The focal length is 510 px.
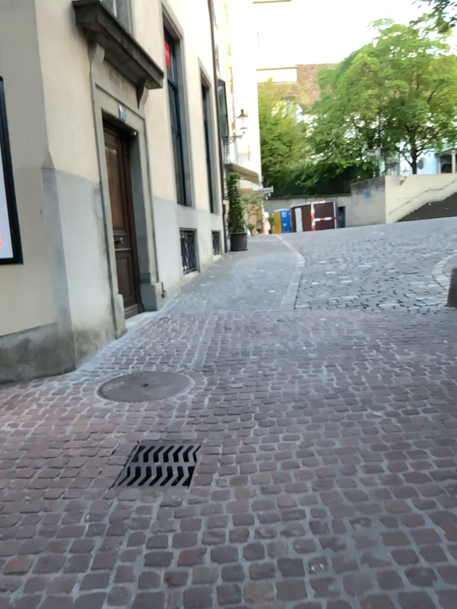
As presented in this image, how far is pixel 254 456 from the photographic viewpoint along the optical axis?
267cm

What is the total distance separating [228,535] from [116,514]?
1.75 ft

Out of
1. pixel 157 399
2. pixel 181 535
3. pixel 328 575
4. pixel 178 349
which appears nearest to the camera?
pixel 328 575

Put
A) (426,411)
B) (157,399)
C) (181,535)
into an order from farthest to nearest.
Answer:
(157,399), (426,411), (181,535)

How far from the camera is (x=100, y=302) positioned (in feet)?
16.1

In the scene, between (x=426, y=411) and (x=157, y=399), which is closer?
(x=426, y=411)

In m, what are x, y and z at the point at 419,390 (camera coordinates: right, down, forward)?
(1.24, 0.60, 3.32)

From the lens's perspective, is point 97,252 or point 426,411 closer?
point 426,411

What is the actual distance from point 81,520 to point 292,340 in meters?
2.96

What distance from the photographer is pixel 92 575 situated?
6.04 ft

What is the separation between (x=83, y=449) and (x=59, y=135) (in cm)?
266

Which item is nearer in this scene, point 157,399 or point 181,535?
point 181,535

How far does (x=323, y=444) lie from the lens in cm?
271

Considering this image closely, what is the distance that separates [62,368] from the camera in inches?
170

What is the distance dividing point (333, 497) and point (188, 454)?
877mm

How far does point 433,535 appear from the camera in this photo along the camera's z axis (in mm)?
1895

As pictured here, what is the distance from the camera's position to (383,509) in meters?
2.09

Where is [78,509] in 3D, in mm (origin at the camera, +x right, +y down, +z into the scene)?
(-664, 942, 2279)

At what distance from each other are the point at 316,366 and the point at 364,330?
3.42 ft

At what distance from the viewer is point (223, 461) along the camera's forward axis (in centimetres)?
266

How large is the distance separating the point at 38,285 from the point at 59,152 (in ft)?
3.67

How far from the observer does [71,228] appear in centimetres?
451

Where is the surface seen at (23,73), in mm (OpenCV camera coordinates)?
(-1595, -1756, 4004)
